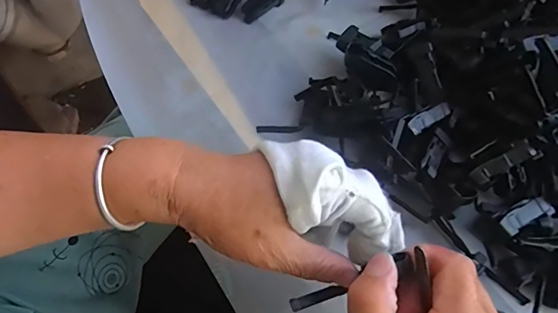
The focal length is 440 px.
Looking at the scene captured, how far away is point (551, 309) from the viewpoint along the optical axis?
0.321m

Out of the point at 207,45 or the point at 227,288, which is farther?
the point at 207,45

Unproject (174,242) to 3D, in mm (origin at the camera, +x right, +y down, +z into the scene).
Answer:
(-116, 95, 471)

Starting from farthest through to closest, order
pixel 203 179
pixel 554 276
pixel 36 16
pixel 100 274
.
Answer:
pixel 36 16 > pixel 100 274 > pixel 554 276 > pixel 203 179

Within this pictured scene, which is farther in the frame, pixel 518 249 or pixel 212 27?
pixel 212 27

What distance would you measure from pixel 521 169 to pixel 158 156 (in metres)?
0.268

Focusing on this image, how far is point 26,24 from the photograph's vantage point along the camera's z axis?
62.8 cm

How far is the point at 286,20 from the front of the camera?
43.1 centimetres

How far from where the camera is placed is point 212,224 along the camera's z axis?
0.232 metres

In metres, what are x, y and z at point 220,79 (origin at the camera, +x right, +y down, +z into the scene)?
(-0.055, -0.070, 0.395)

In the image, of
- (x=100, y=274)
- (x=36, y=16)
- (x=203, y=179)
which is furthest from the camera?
(x=36, y=16)

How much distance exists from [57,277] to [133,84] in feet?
0.621

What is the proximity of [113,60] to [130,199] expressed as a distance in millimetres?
211

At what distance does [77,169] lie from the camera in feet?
0.816

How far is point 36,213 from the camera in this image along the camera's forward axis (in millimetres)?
251

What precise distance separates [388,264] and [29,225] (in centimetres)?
21.5

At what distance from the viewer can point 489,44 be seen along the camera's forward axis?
36.3 centimetres

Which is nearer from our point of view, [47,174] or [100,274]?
[47,174]

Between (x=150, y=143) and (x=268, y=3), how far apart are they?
23.7cm

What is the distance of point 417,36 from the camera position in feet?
1.266

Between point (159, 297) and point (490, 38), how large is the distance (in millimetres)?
401

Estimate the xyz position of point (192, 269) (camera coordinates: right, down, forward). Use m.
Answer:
(-0.096, 0.125, 0.470)

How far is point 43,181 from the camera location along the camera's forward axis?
0.244m
